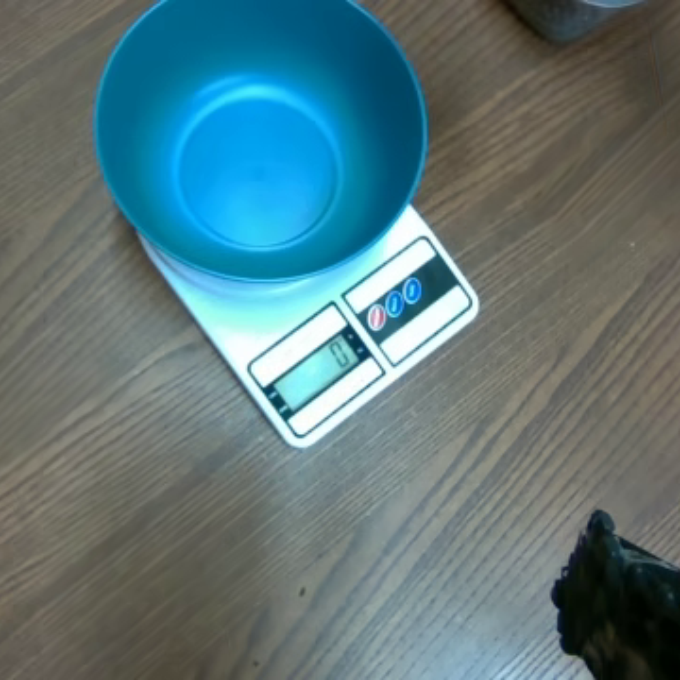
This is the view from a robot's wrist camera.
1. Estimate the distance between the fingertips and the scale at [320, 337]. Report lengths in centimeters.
Looks like 28.3 centimeters.
